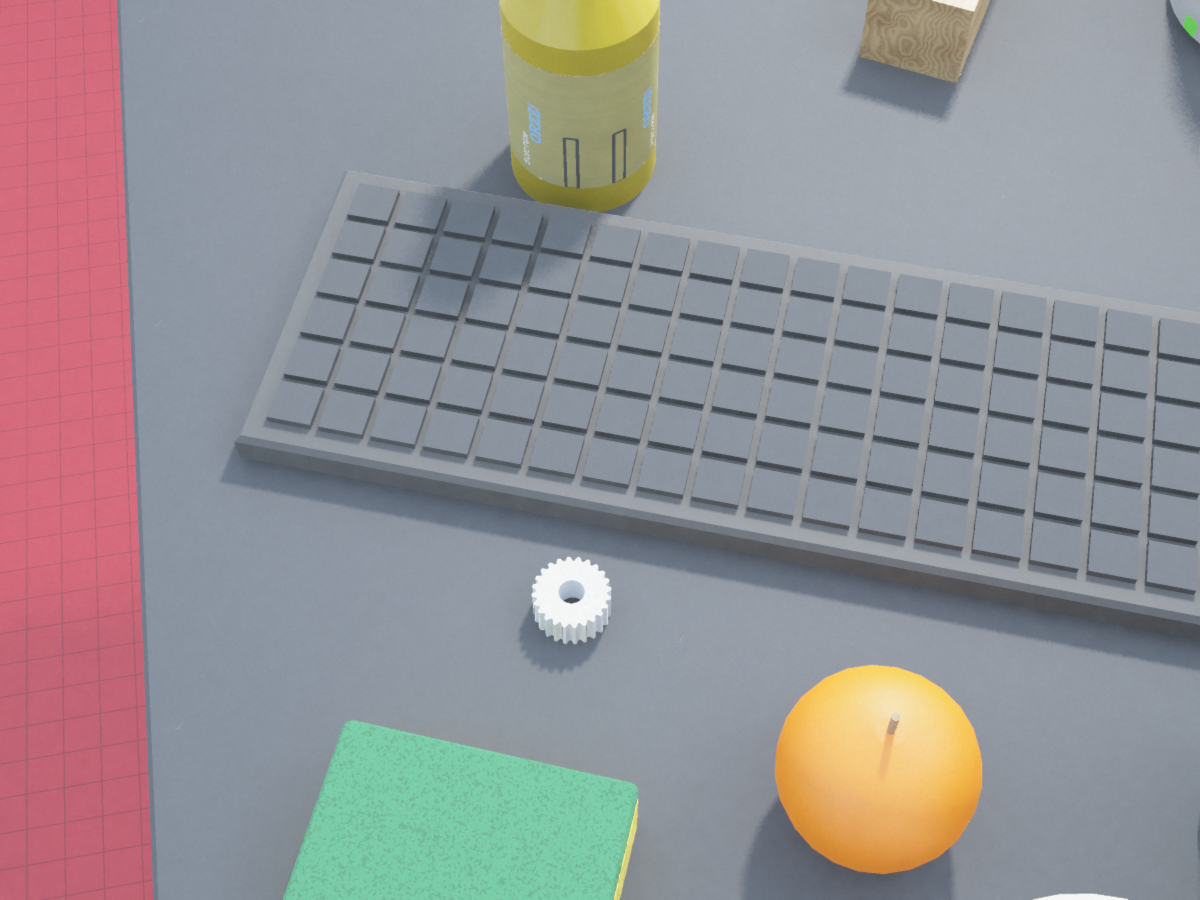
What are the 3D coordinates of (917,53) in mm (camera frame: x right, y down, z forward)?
(131, -164, 684)

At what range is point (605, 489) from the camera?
0.567 meters

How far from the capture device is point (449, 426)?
1.897ft

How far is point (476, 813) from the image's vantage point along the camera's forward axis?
0.488 meters

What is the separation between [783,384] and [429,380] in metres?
0.126

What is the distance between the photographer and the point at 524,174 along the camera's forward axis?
650 millimetres

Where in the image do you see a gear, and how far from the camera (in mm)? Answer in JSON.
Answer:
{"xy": [568, 586], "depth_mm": 554}

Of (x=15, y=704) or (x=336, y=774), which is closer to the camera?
(x=336, y=774)

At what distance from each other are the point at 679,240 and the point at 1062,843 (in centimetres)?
25.5

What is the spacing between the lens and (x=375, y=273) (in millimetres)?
619

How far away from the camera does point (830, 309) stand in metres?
0.605

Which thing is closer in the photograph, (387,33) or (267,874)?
(267,874)

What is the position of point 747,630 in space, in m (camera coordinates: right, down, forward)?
(0.049, 0.060, 0.554)

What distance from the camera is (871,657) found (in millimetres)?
548

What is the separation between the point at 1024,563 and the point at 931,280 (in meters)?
0.119

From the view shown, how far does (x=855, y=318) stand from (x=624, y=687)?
16.3 cm

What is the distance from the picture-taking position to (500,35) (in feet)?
2.317

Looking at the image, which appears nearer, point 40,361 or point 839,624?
point 839,624
